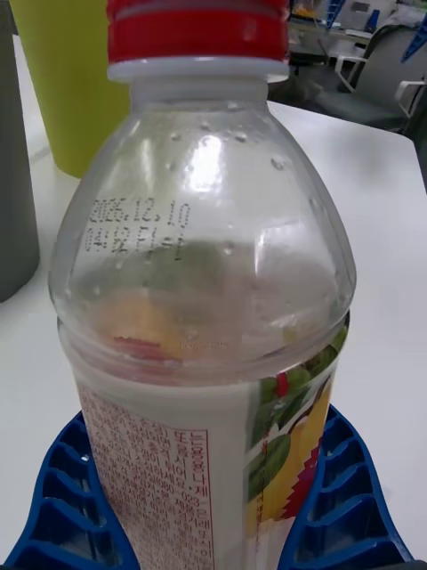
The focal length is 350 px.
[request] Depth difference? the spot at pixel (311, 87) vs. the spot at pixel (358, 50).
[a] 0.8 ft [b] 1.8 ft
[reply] [b]
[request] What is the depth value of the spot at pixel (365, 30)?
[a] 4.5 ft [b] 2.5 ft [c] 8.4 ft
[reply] [c]
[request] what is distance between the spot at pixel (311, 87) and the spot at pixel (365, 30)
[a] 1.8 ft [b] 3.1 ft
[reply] [a]
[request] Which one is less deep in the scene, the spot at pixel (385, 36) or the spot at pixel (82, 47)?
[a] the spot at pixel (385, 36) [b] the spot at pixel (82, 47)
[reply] [b]
